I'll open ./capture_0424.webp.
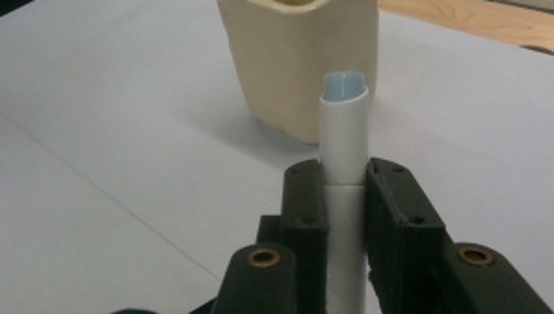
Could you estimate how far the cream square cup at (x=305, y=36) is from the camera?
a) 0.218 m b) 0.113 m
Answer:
a
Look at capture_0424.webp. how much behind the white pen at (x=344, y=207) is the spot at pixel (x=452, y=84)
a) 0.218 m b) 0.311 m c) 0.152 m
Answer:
a
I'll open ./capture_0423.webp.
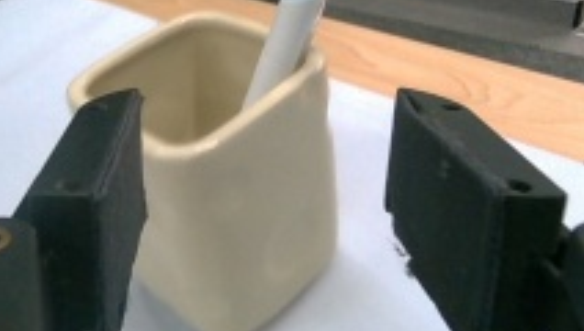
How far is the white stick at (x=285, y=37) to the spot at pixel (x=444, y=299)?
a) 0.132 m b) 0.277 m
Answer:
a
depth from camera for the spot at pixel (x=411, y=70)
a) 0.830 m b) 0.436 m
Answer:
b
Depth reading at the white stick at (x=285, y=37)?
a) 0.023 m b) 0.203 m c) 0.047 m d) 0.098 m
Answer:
b
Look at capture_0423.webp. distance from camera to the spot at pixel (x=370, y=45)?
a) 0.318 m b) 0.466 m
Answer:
b
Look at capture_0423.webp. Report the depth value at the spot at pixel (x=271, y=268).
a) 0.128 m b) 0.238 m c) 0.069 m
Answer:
b
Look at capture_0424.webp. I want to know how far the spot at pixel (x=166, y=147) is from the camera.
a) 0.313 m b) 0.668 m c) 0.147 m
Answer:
a
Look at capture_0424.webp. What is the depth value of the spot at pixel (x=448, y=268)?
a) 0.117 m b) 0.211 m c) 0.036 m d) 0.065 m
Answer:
d
